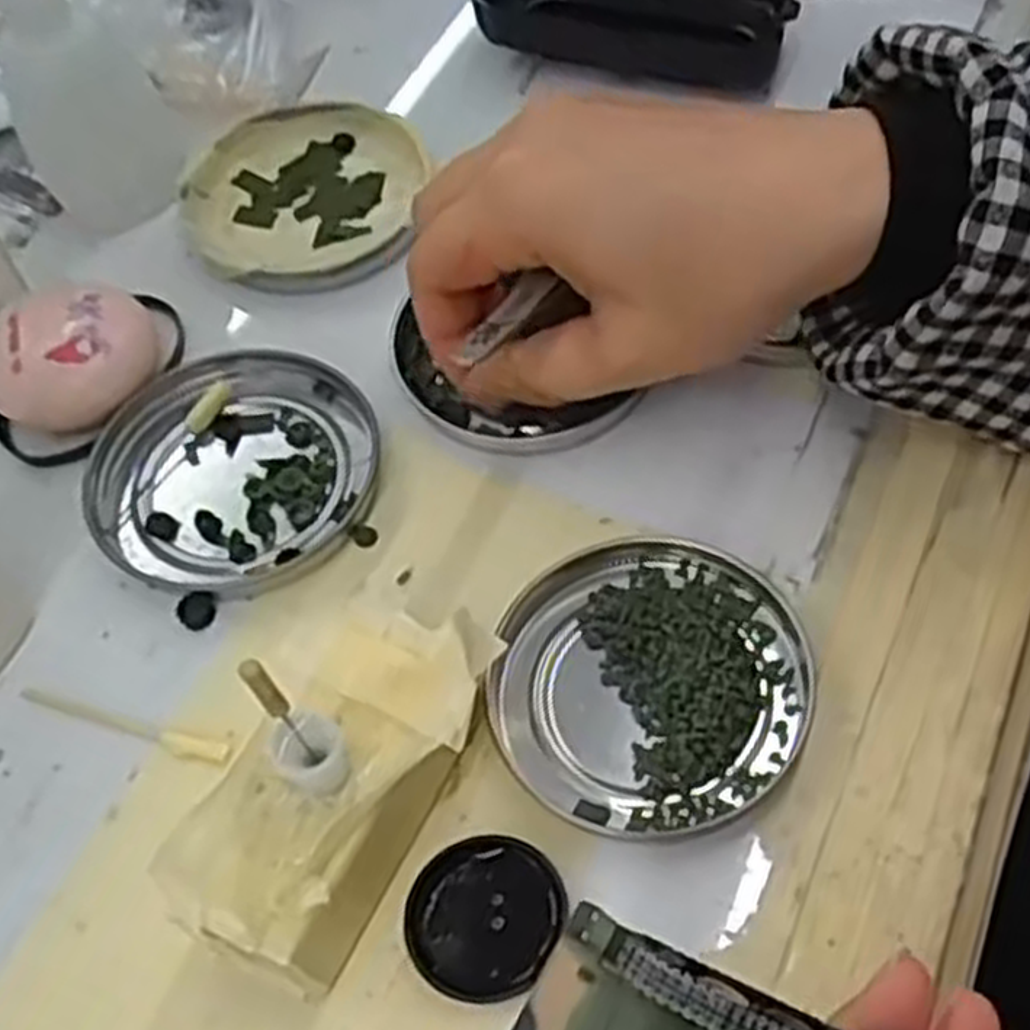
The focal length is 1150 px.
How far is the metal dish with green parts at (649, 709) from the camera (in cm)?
28.9
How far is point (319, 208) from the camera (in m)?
0.38
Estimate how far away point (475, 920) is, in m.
0.26
